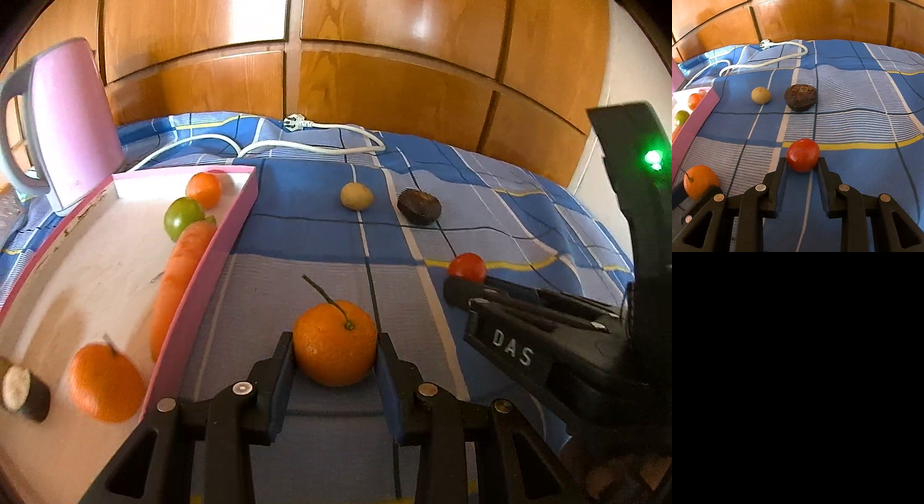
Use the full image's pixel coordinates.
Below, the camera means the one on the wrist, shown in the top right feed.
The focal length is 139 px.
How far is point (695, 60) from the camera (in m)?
0.36
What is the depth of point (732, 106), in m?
0.20
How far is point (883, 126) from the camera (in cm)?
14.3
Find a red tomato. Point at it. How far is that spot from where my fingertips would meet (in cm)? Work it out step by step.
Where the fingertips would meet: at (802, 162), depth: about 12.9 cm
Red tomato: at (803, 155), depth: about 11.0 cm
Ahead = object depth - fingertip depth = 11.0 - 12.9 = -1.9 cm
Right of the fingertips: about 0.0 cm
Down from the fingertips: about -1.2 cm
Straight-line distance = sqrt(ahead^2 + right^2 + down^2) = sqrt((-1.9)^2 + 0.0^2 + (-1.2)^2) = 2.2 cm
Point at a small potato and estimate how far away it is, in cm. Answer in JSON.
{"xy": [760, 95], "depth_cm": 18.4}
